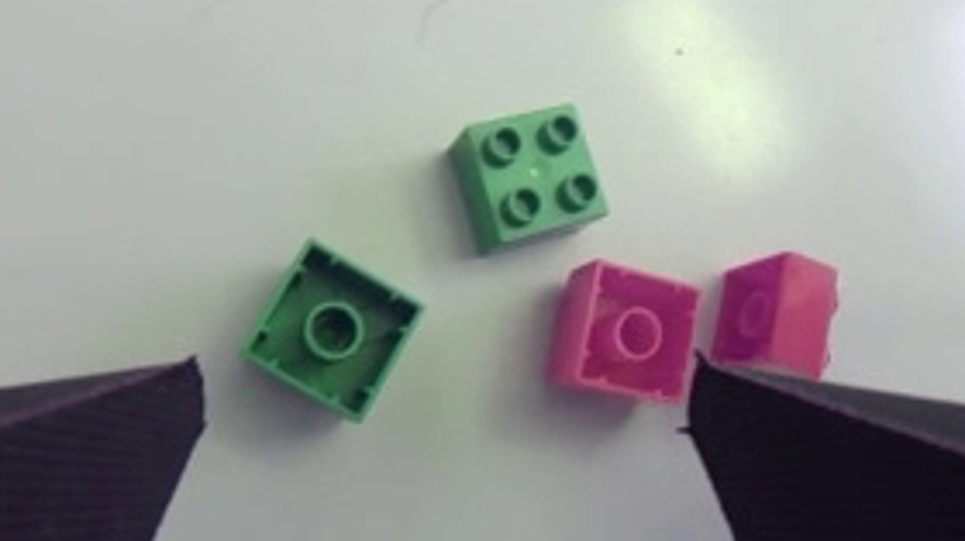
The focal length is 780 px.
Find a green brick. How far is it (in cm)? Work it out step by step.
Position in the image: (332, 329)
Edge pixels: (274, 297), (391, 364)
Apparent size = √((391 - 274)² + (364 - 297)²) = 135 px
Real size ≈ 3.2 cm
Depth = focal length · real size / apparent size = 780 · 3.2 / 135 = 18.5 cm
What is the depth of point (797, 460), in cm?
7.8
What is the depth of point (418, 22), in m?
0.222
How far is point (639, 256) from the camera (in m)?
0.218
